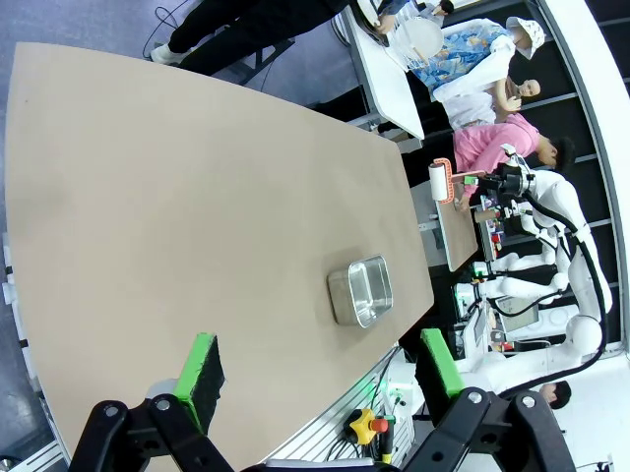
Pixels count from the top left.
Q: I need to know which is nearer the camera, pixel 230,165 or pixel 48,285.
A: Closer: pixel 48,285
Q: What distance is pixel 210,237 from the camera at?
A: Depth: 473 millimetres.
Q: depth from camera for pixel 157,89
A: Estimated at 434 millimetres.
